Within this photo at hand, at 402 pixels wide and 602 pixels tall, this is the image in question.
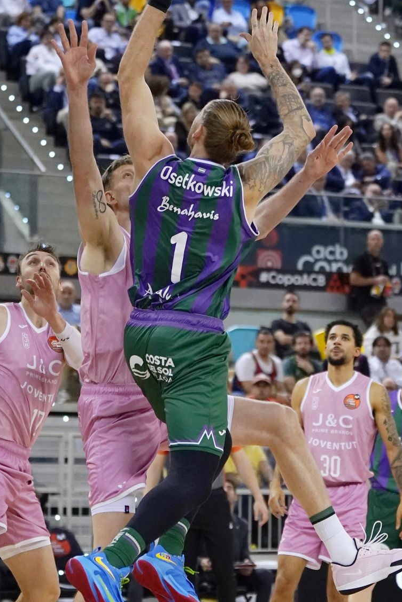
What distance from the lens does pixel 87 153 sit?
634cm

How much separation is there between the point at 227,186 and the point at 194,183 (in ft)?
0.47

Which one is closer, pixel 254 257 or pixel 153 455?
pixel 153 455

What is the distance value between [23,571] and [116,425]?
3.90ft

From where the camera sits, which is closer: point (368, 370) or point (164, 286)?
point (164, 286)

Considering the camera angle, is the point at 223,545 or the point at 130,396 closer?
the point at 130,396

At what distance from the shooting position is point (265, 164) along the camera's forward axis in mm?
6145

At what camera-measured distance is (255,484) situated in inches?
496

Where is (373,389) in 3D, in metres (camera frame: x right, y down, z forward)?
(1.22, 0.63, 10.50)

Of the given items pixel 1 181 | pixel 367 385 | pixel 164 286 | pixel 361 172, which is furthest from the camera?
pixel 361 172

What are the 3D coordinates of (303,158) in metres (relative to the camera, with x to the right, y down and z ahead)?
(1.47, -2.04, 21.34)

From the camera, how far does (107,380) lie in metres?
6.83

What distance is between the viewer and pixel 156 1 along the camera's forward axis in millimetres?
5943

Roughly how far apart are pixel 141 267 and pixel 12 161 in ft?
40.7

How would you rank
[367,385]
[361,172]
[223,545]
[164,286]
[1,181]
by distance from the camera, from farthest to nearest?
[361,172], [1,181], [223,545], [367,385], [164,286]

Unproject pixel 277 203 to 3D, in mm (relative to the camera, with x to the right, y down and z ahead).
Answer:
(334, -423, 6474)

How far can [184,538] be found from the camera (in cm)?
597

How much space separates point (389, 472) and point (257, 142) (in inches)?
390

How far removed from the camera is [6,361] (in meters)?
7.56

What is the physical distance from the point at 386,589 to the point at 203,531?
2.57 m

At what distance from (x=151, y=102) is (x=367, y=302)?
14.0m

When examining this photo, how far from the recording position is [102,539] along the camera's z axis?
6652 millimetres

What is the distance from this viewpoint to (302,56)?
24371mm
